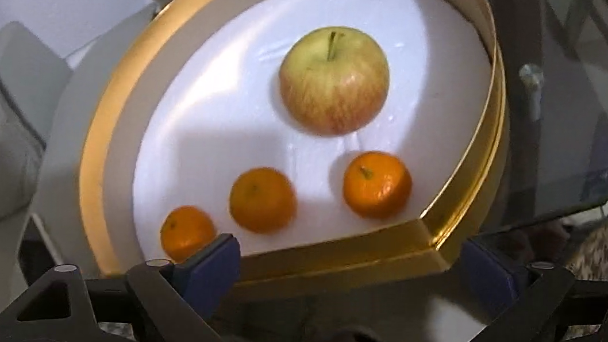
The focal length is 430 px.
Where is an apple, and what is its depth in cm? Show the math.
Location: (335, 71)
Opposite edges: (279, 85), (389, 76)
Span in pixels = √((389 - 279)² + (85 - 76)²) = 110 px
Real span ≈ 7.6 cm
Distance = focal length × real span / span in pixels = 430 × 7.6 / 110 = 29.7 cm
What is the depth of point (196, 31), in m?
0.45
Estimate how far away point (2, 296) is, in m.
0.55
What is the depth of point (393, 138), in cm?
31.3
